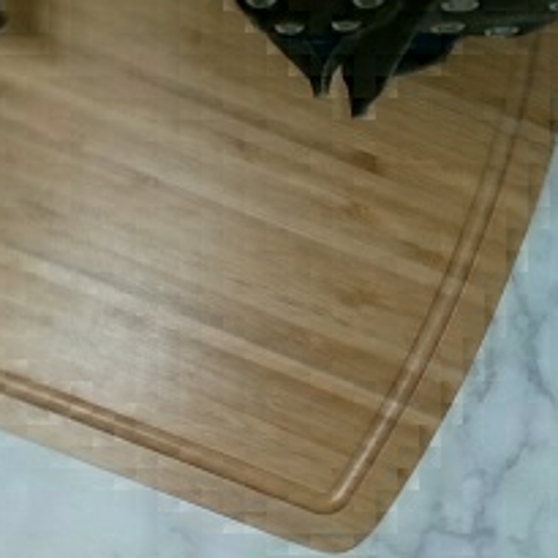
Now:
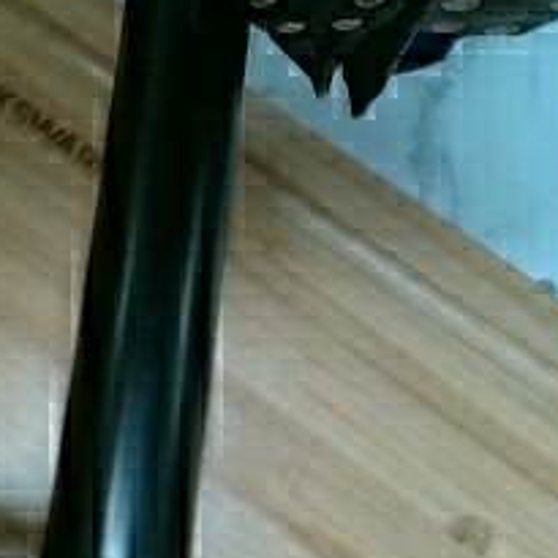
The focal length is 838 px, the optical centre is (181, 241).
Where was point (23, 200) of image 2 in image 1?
out of view
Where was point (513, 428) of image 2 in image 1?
out of view
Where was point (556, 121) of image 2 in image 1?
out of view
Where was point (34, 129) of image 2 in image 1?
out of view
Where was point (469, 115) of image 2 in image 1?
out of view
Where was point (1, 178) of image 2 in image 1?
out of view
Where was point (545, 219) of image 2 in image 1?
out of view
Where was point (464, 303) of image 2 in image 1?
out of view
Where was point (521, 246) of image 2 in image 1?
out of view
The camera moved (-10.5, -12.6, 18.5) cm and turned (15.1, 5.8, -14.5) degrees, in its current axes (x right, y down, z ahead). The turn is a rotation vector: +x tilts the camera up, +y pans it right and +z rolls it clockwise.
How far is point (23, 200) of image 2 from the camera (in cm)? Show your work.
Match in image 1: out of view, so can't triangulate
Depth by eye ≈ 20.1 cm
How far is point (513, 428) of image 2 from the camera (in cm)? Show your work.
Match in image 1: out of view, so can't triangulate
Depth by eye ≈ 20.6 cm
